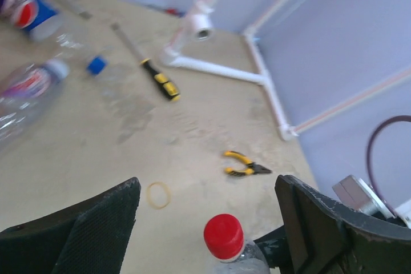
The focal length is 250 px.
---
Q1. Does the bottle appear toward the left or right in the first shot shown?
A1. left

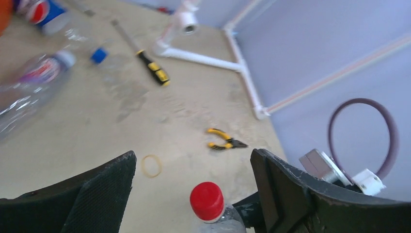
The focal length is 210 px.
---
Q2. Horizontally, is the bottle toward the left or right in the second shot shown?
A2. left

